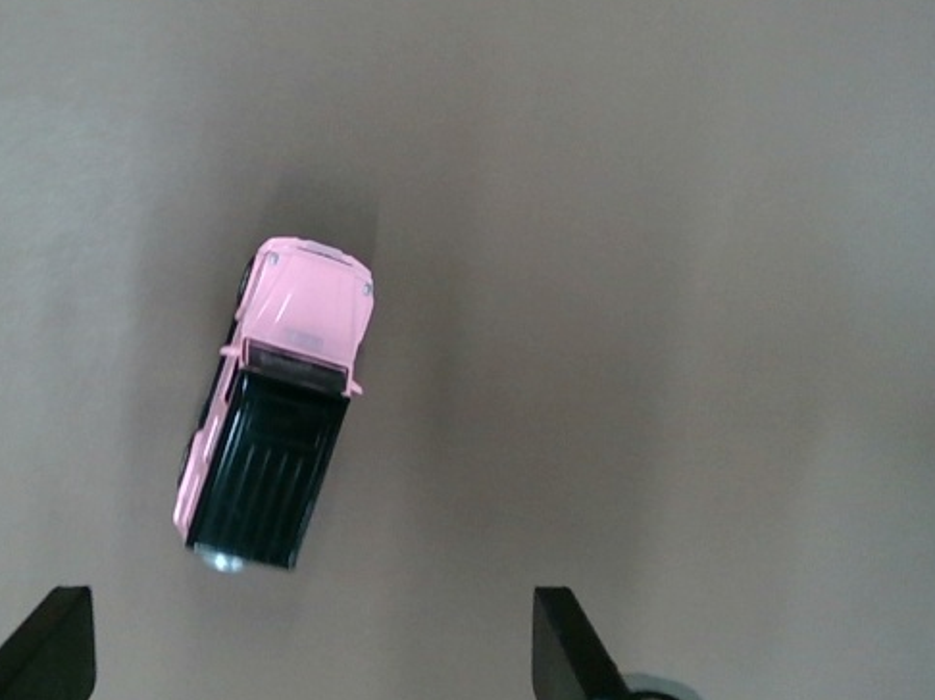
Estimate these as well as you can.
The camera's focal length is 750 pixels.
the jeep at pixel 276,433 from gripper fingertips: 11.3 cm.
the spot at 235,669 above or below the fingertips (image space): Below.
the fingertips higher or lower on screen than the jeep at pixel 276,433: Lower.
